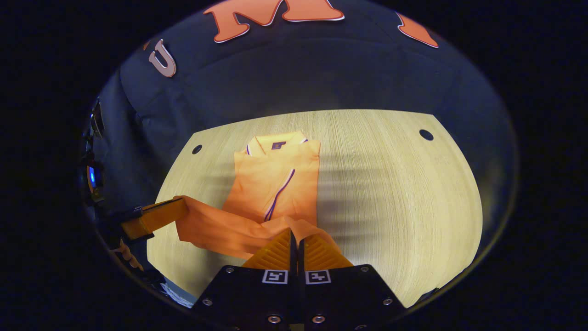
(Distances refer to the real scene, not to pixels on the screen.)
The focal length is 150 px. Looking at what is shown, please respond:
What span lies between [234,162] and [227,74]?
0.328m

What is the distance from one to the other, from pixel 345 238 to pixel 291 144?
289 millimetres

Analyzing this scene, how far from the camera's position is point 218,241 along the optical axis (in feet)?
0.575

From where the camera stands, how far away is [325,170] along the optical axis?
1.067 ft

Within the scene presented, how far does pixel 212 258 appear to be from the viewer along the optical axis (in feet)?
0.767

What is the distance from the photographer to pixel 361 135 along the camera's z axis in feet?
1.227

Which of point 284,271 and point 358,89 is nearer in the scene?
point 284,271

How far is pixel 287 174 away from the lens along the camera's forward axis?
1.090 feet

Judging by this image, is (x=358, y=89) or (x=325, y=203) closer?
(x=325, y=203)

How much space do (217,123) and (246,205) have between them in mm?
481

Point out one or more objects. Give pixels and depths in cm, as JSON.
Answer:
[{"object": "collar", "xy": [275, 141], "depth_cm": 42.3}, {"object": "hem", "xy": [220, 230], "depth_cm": 17.2}]

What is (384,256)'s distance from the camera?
0.176 metres

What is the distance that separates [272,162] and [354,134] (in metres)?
0.246

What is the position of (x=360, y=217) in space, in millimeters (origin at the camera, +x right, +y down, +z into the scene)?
(121, 100, 238)

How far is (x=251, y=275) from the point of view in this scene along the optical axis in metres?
0.060

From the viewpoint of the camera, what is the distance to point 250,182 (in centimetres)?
34.1

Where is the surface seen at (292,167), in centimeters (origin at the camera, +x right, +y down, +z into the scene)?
(-0.5, -0.6, 34.5)

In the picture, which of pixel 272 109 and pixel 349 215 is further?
pixel 272 109
